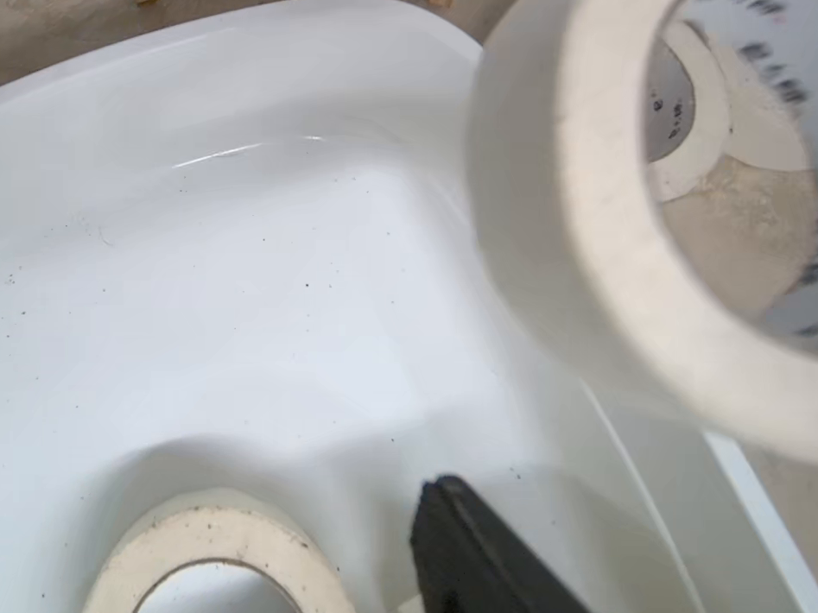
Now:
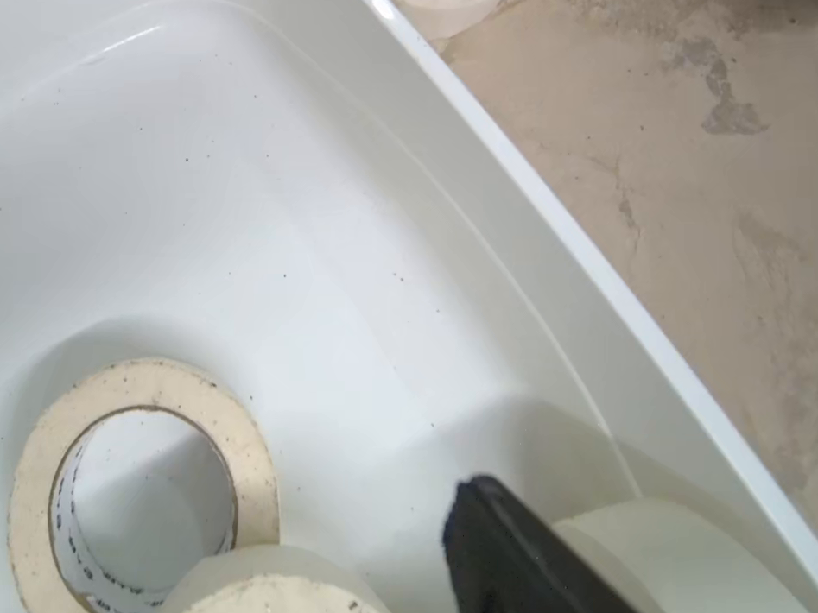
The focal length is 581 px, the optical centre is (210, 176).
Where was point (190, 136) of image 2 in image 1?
[312, 259]
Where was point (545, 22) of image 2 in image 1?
[706, 224]
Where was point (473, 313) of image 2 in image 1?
[589, 535]
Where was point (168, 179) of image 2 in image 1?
[282, 300]
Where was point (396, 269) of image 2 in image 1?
[511, 462]
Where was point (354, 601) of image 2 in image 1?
out of view
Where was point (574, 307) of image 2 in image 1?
[745, 601]
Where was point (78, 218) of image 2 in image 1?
[182, 320]
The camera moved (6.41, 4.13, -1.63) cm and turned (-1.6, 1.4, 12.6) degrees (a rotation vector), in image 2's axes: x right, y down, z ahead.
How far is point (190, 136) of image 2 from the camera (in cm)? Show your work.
Same point in image 1: (312, 259)
Lens distortion: small
With the camera's turn undone = (312, 259) rotated by (1.6, -1.4, -12.6) degrees = (311, 220)
Disparity in x = 311 - 190 = 121 px
Pixels from centre = 311 - 210 = 101 px
Depth = (focal length · move right - pixels from centre · move ahead) / disparity = (581 · 6.41 - 101 · (-1.63)) / 121 = (3724.21 - (-164.63)) / 121 = 3888.84 / 121 = 32.1 cm
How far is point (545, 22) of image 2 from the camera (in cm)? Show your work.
Same point in image 1: (706, 224)
Lens distortion: small, but non-square pixels can throw off triangulation
Depth ≈ 33.6 cm
